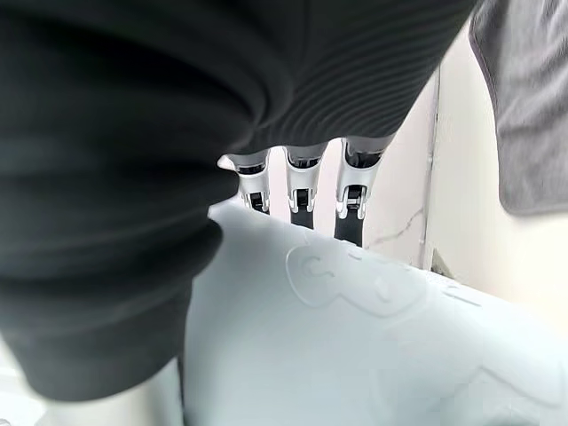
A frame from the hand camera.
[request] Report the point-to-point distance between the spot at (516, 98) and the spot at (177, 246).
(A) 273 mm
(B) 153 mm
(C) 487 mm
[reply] C
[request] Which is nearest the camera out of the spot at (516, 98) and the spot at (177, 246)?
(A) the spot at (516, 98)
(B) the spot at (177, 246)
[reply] B
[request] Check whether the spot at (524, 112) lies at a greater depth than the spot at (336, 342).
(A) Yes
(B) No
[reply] A
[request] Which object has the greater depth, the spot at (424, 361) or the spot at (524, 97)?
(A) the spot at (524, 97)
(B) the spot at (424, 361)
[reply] A
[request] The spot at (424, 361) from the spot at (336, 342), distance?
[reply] 24 mm
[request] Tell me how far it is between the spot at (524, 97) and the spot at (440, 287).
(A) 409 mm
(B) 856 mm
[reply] A
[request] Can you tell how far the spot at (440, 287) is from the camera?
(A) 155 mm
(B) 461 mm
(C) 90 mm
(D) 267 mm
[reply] C
